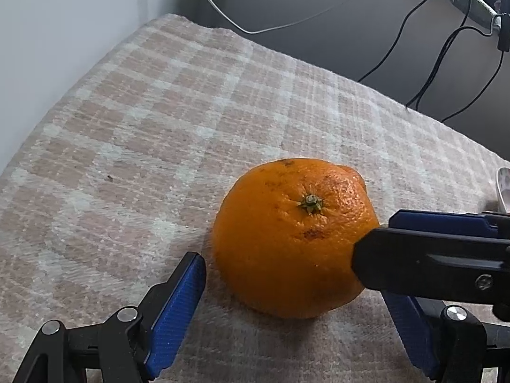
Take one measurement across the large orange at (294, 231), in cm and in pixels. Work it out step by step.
Actual span: about 6.7 cm
Edge pixels: (274, 315), (312, 158)
Span in pixels = sqrt((312 - 274)^2 + (315 - 158)^2) = 162 px
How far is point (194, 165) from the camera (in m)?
0.169
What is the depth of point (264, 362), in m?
0.111
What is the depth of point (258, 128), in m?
0.212
